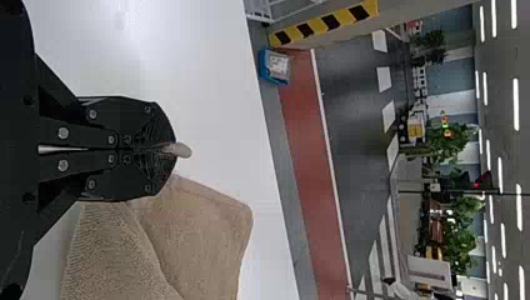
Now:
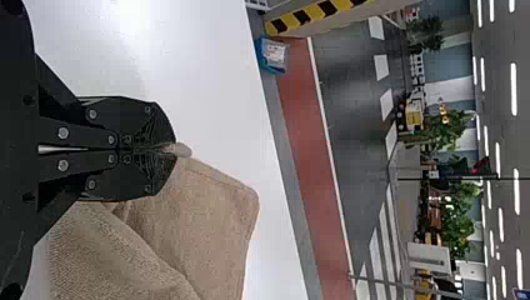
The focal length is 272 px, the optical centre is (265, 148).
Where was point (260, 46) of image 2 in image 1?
[263, 58]
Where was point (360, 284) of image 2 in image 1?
[359, 298]
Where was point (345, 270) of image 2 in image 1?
[344, 283]
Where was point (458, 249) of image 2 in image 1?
[459, 264]
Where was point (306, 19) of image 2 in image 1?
[310, 32]
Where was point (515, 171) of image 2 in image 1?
[518, 187]
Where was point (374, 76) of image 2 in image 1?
[376, 88]
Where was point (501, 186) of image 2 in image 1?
[503, 201]
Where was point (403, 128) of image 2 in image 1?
[404, 140]
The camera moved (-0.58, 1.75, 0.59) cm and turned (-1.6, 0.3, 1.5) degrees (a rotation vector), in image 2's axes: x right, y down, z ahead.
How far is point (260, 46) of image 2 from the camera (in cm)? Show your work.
In image 1: (263, 58)
Lens distortion: small
Corrected for the turn = (263, 58) rotated by (1.6, -0.3, -1.5) degrees = (259, 50)
Parallax in y = 50 - 46 = 4 px, too small to triangulate
Depth by eye ~ 189.0 cm
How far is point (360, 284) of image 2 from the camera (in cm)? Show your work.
In image 1: (359, 298)
Lens distortion: small
Corrected for the turn = (359, 298) rotated by (1.6, -0.3, -1.5) degrees = (360, 286)
Parallax in y = 286 - 284 = 2 px, too small to triangulate
Depth by eye ~ 365.3 cm
